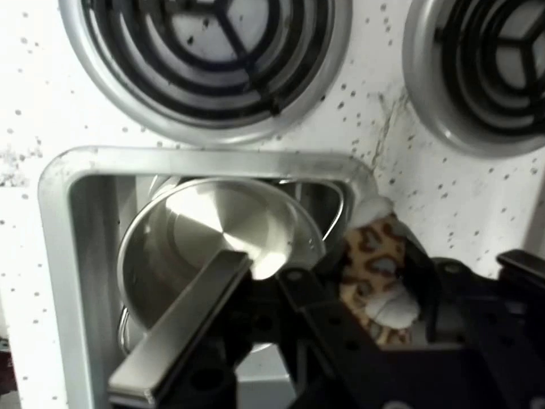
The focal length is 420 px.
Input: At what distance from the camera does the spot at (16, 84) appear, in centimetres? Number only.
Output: 19.9
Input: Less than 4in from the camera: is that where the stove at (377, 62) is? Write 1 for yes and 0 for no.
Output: 0
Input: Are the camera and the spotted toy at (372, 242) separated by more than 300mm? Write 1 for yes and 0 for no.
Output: 0
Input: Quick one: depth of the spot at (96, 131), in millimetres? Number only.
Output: 209
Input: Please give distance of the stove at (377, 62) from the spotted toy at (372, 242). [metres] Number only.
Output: 0.108
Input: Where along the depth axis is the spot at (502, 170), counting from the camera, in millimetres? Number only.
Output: 245
